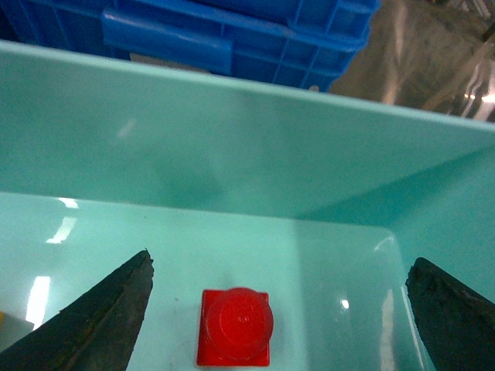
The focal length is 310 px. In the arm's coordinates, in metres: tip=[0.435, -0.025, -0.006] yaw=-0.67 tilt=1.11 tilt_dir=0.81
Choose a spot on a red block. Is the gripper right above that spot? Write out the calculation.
Red block: at (235, 338)
Going straight down, the gripper lands at: (259, 289)
Offset right in the picture: about -0.009 m
Offset up in the picture: about -0.019 m
Picture right, in the arm's axes = (cos(yaw), sin(yaw)) = (cos(-0.67), sin(-0.67)) = (0.784, -0.621)
Picture up, in the arm's axes = (-sin(yaw), cos(yaw)) = (0.621, 0.784)
Move = offset right * picture right + offset up * picture up = -0.009 * (0.784, -0.621) + (-0.019) * (0.621, 0.784) = (-0.019, -0.009) m
Goal = tip + move = (0.435, -0.025) + (-0.019, -0.009) = (0.416, -0.034) m
Distance to move = sqrt((-0.019)^2 + (-0.009)^2) = 0.021 m
Lined up (within 0.02 m)? 0.021 >= 0.02, so no
